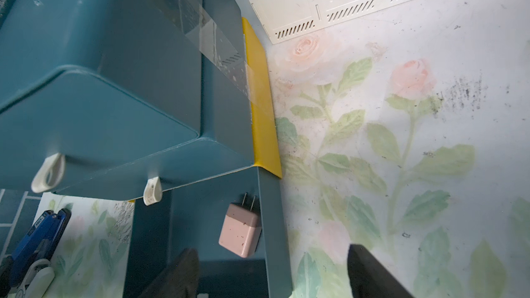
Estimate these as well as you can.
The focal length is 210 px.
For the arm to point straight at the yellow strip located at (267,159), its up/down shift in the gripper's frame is 4.0 centimetres down.
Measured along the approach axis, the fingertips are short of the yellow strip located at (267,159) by 13.3 centimetres.
